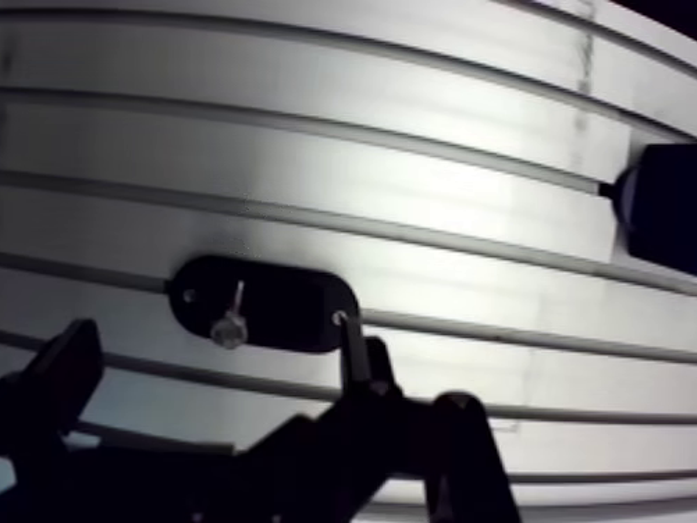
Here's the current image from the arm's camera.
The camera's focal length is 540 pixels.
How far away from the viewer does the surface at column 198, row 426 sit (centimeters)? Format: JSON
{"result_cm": 30.1}

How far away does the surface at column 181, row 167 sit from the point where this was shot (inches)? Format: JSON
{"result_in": 10.9}

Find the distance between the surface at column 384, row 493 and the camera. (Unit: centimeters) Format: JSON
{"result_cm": 32.4}

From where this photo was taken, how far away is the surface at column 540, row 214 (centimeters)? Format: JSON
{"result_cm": 30.3}

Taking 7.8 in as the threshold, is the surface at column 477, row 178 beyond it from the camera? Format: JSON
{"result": true}

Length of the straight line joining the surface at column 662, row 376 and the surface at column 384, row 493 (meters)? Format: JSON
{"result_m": 0.217}

